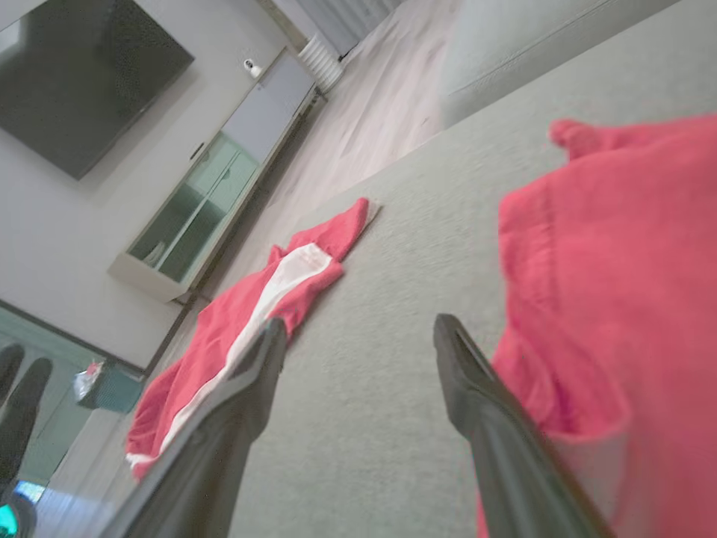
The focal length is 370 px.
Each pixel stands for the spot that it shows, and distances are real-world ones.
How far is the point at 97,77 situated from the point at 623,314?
2.807 m

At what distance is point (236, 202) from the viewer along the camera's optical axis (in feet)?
7.648

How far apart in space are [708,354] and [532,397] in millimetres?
40

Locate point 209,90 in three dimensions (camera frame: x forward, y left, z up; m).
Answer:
(2.726, 1.075, 1.280)

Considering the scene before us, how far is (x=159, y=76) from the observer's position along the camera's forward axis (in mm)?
2397

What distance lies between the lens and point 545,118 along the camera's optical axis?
9.55 inches

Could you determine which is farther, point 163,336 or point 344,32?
point 344,32

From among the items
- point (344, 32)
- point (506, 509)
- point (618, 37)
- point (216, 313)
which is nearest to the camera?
point (506, 509)

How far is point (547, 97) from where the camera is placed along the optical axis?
0.262 m

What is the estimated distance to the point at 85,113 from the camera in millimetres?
2047

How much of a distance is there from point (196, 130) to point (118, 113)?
50.5 centimetres

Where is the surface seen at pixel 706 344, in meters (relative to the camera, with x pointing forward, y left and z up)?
(0.082, -0.080, -0.017)

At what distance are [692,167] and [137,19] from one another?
124.14 inches

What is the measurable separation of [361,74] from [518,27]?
261.0 centimetres

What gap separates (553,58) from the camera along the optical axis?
0.412m

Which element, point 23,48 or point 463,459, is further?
point 23,48

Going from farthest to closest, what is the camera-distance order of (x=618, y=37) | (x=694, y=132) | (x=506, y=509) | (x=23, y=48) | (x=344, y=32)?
(x=344, y=32) > (x=23, y=48) > (x=618, y=37) > (x=694, y=132) > (x=506, y=509)

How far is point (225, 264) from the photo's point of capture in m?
2.309

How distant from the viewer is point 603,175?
111 mm

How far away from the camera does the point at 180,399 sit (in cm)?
35.4

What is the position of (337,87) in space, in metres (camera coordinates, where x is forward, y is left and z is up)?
(3.168, 0.173, 1.504)

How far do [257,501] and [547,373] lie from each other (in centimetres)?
21.2
